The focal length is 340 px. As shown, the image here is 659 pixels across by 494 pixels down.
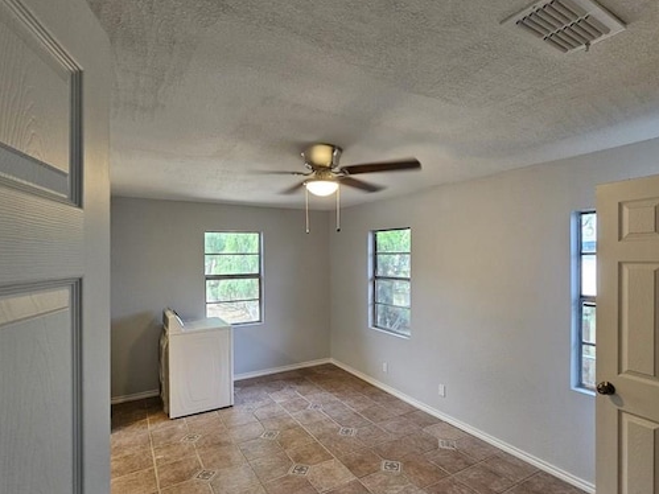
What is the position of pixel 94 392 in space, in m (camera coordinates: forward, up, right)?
(0.68, -0.30, -0.48)

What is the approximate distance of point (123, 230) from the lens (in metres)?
3.91

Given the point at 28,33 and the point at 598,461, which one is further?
the point at 598,461

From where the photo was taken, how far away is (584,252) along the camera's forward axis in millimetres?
2371

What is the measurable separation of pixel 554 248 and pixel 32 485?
2.87 m

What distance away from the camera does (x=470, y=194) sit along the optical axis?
308 cm

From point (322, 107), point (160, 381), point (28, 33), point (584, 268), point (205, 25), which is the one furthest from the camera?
point (160, 381)

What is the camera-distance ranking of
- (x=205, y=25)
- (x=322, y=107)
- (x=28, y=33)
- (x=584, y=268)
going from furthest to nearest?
(x=584, y=268)
(x=322, y=107)
(x=205, y=25)
(x=28, y=33)

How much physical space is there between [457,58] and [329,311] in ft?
14.0

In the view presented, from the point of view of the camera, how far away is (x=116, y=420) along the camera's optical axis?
328 cm

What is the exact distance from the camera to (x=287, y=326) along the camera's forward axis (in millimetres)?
4842

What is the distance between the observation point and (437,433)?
297cm

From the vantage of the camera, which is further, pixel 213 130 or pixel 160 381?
pixel 160 381

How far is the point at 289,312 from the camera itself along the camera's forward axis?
4881 millimetres

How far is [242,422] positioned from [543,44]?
11.6 feet

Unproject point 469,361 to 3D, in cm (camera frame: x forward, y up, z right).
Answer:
(305, -105, 128)

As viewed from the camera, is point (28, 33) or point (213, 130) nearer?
point (28, 33)

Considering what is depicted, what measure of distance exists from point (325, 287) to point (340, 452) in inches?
106

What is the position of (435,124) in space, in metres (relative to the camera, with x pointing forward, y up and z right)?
(1.86, 0.64, 0.57)

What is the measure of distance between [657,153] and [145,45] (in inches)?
106

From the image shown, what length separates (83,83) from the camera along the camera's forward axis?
0.70 m

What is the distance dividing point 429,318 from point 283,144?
233cm

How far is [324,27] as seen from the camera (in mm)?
1110
